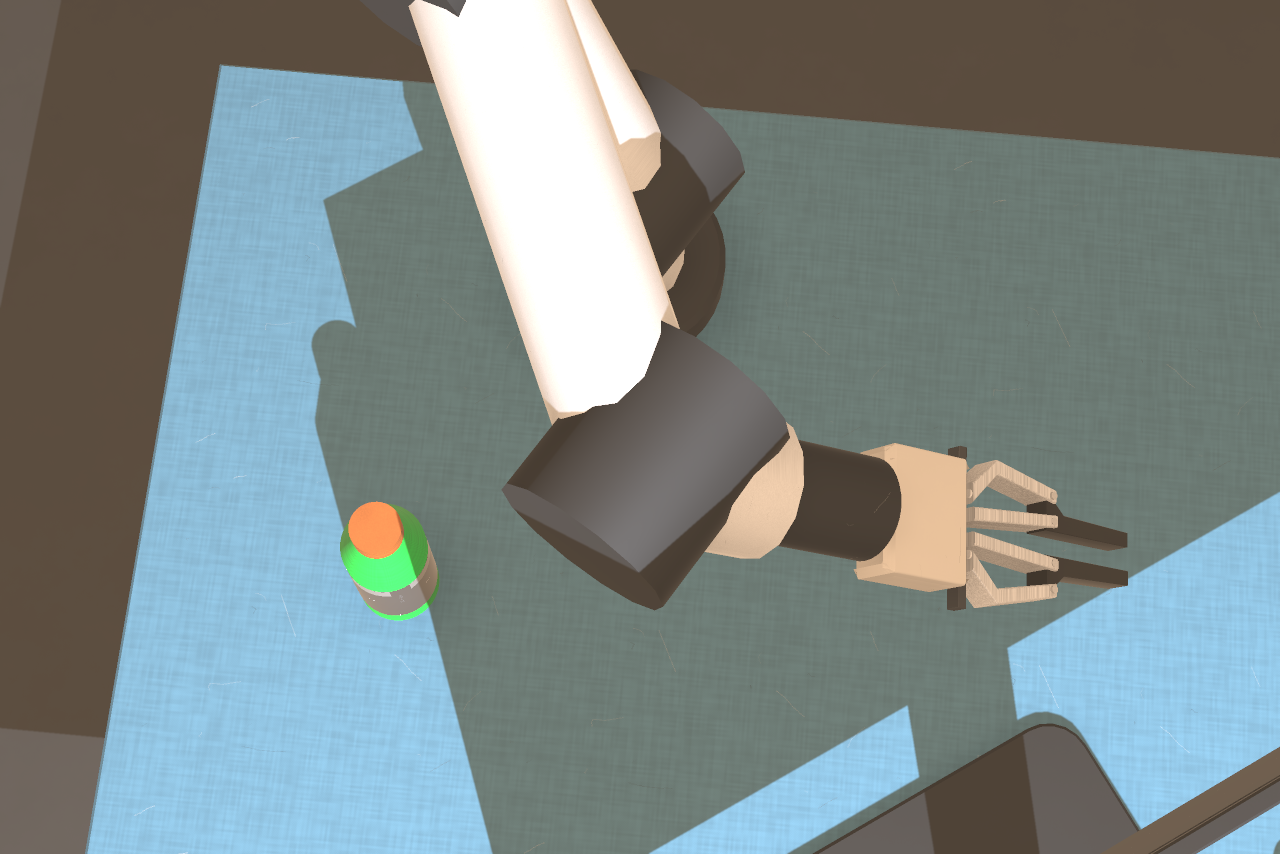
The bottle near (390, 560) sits 3.8 ft from the camera.
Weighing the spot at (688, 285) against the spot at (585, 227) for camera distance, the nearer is the spot at (585, 227).
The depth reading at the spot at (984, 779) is 4.1 ft.
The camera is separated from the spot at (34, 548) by 6.7 ft.
